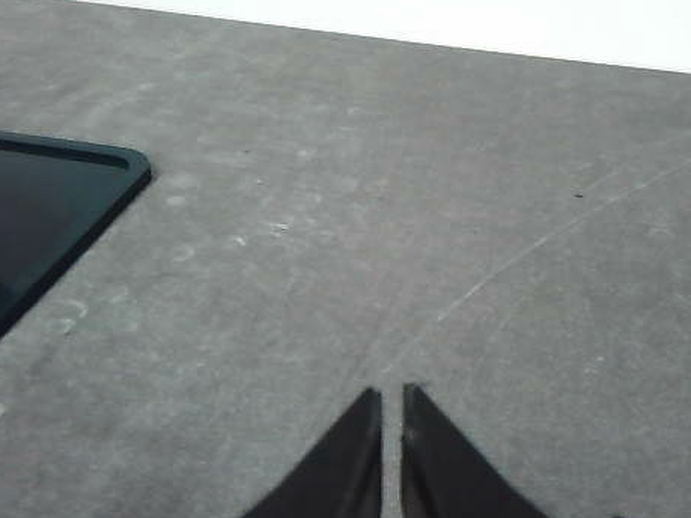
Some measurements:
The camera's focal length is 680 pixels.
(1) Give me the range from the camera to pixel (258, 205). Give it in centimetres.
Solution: 41.1cm or so.
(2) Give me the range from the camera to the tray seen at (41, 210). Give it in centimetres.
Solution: 38.9cm or so.
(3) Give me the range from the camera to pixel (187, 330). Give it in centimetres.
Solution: 31.7cm or so.
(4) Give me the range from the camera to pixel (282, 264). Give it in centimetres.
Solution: 36.3cm or so.
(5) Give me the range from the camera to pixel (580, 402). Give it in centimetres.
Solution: 28.7cm or so.
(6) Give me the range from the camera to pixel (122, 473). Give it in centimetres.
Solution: 25.2cm or so.
